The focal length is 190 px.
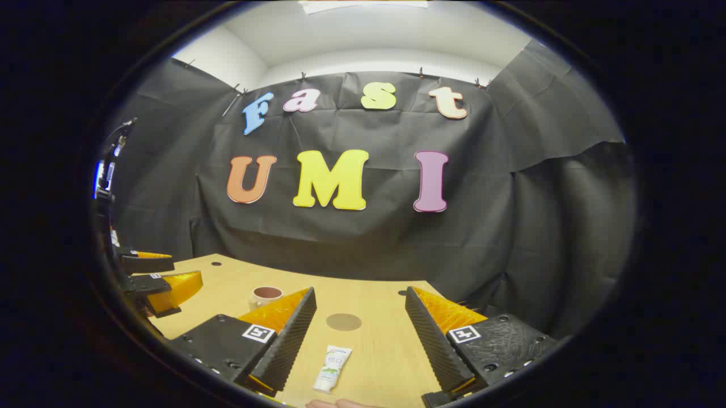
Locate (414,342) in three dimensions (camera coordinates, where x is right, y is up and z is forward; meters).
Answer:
(0.114, -0.354, 0.299)

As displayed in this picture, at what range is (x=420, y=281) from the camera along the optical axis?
2.385 ft

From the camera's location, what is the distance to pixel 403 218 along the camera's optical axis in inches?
30.12

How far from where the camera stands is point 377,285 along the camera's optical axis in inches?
26.49

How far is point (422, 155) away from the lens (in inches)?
29.83

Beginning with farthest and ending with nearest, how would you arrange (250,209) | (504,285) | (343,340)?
(250,209) > (504,285) > (343,340)

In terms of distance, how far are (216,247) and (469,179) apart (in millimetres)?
1429

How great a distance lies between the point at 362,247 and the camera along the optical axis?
2.574ft

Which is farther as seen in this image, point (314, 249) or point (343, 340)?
point (314, 249)

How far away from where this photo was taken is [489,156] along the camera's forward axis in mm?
706

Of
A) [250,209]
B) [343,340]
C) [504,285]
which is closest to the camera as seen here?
[343,340]

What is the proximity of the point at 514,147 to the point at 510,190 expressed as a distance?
0.815ft

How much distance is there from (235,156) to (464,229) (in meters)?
1.328

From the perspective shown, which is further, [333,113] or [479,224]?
[333,113]

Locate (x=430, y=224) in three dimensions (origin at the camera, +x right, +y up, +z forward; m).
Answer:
(0.280, -0.079, 0.749)

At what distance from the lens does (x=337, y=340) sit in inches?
11.94

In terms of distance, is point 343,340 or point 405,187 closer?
point 343,340

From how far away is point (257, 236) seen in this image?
0.800 meters

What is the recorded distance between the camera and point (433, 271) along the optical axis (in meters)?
0.737

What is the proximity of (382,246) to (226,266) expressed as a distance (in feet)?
2.452

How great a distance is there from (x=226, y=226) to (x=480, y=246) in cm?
131.1

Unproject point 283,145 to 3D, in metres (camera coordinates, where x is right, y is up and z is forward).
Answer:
(-0.438, 0.383, 0.862)

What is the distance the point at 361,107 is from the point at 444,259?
3.208 feet
